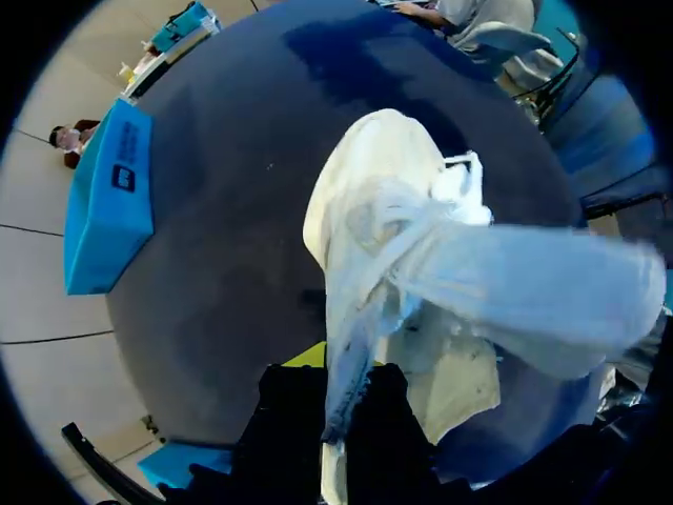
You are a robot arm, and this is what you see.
For this image, determine the depth of point <516, 195>. No need to be exact. Answer in a sentence.
Answer:
The camera is separated from point <516, 195> by 20 centimeters.
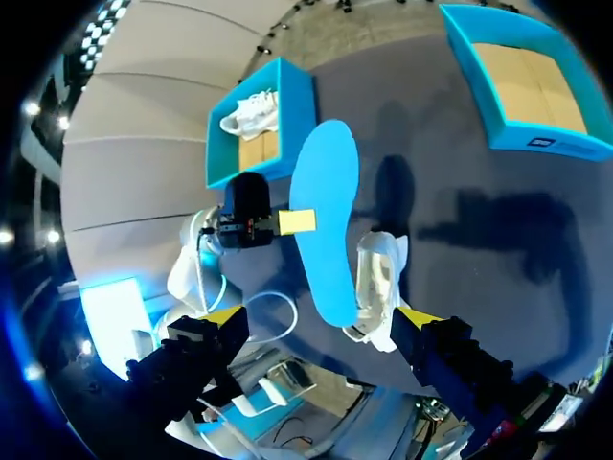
For this image, determine the depth of point <391, 126>. No need to be exact. Answer in a sentence.
Answer:
The camera is separated from point <391, 126> by 38 centimeters.
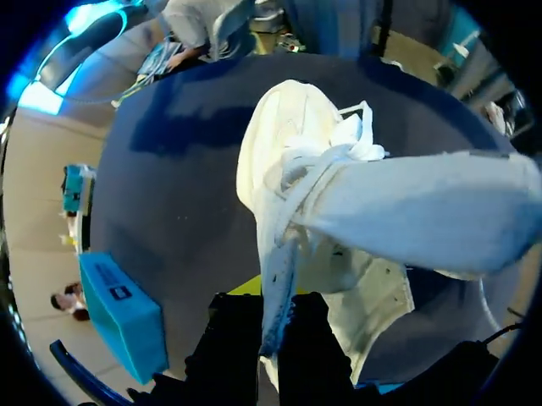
For this image, determine the depth of point <126, 262>. No need to be exact. Answer in a sentence.
Answer:
The camera is separated from point <126, 262> by 40 centimeters.
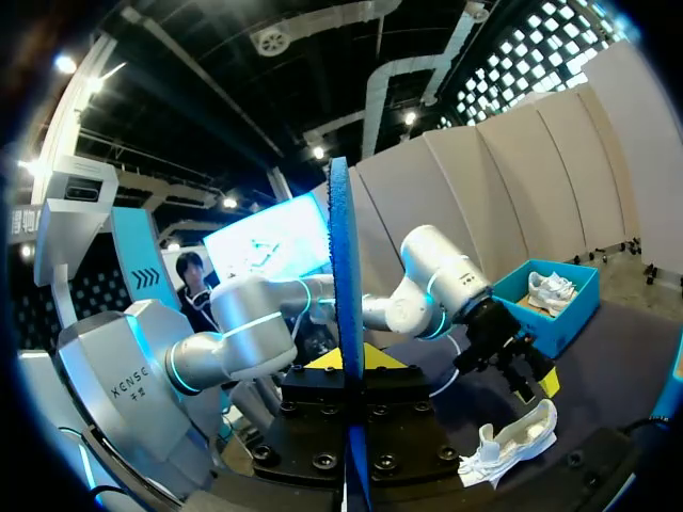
For this image, determine the depth of point <288, 115>. No need to be exact. Answer in a sentence.
Answer:
The camera is separated from point <288, 115> by 372 centimeters.
